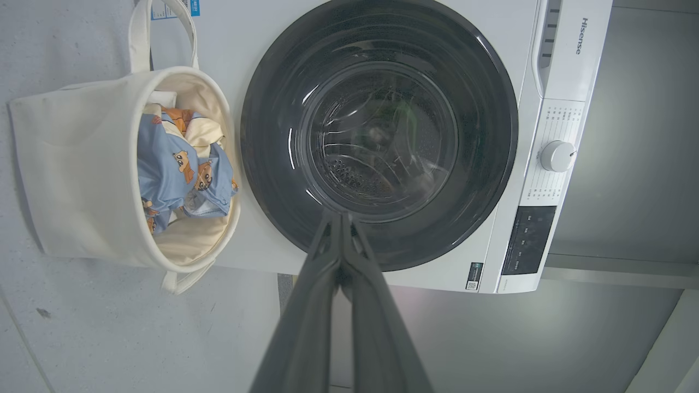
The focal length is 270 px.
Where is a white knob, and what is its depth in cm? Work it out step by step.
Location: (559, 152)
Edges: (542, 152), (573, 160)
Span in the image = √((573 - 542)² + (160 - 152)²) = 32 px
True span ≈ 5.2 cm
Distance from the camera = focal length · true span / span in the image = 270 · 5.2 / 32 = 43.9 cm
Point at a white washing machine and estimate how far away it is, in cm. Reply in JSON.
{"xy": [418, 96], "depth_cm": 48.1}
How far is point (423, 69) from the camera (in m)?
0.460
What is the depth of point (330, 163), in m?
0.546
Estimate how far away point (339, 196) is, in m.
0.553
